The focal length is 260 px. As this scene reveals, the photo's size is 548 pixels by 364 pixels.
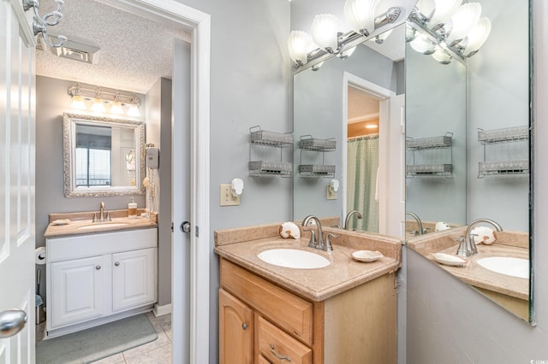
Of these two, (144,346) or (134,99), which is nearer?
(144,346)

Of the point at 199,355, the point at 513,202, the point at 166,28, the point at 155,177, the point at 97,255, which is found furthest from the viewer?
the point at 155,177

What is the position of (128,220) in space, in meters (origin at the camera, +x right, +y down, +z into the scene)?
(-1.48, 0.39, 2.65)

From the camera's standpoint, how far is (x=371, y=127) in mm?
1372

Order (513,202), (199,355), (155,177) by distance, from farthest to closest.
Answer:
(155,177) → (199,355) → (513,202)

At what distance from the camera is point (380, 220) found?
1299 millimetres

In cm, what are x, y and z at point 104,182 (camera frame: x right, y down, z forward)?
(-177, 0, 271)

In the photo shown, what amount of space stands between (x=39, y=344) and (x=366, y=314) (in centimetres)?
243

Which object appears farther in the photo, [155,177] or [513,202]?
[155,177]

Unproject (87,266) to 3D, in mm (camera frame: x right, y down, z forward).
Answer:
(-1563, 708, 2176)

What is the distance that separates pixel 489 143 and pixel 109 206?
310 centimetres

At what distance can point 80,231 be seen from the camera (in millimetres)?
2131

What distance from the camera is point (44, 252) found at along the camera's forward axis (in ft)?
6.81

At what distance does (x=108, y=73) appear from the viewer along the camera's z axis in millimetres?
2414

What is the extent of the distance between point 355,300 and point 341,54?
127 cm

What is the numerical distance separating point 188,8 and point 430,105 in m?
1.24

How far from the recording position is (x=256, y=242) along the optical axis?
4.94 ft

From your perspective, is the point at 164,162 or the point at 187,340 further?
the point at 164,162

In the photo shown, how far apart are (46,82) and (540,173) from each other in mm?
3463

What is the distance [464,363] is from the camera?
0.81 meters

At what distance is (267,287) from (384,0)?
1.42m

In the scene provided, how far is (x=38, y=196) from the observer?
2395mm

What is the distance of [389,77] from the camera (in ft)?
4.04
